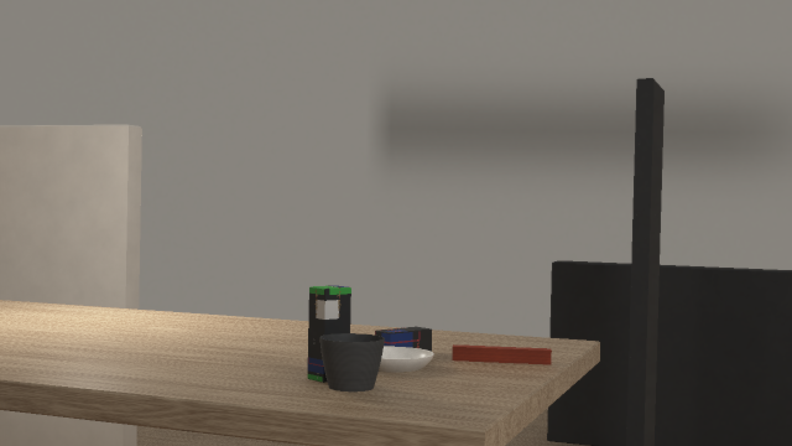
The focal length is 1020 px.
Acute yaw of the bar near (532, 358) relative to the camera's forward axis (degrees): 83
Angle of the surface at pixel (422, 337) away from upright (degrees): 1
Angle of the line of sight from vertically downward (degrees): 89
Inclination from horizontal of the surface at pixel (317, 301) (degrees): 90
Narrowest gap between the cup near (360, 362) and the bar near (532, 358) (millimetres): 188
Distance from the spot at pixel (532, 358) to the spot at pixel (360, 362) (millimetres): 284
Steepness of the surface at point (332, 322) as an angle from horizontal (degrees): 90
